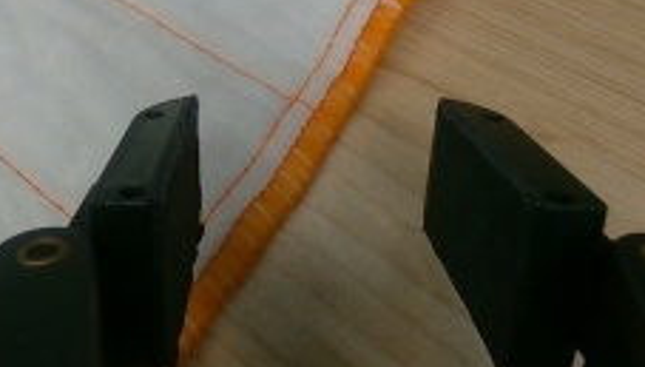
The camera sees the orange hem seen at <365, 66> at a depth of 136 mm.
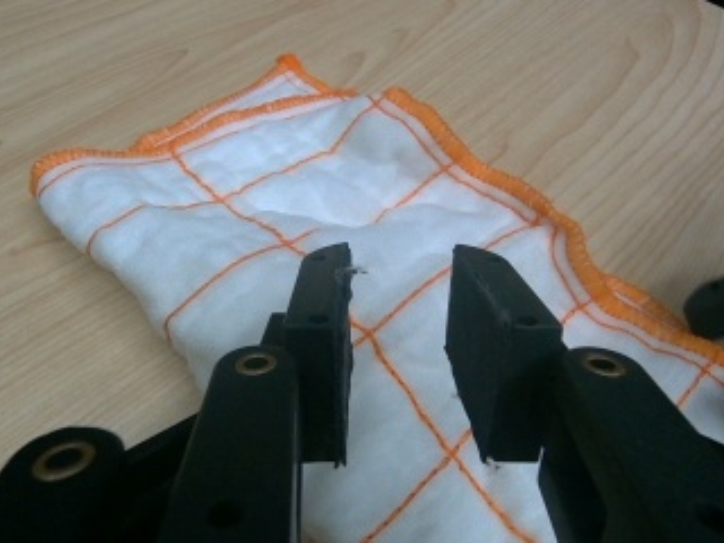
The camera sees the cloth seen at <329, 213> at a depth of 193 mm.
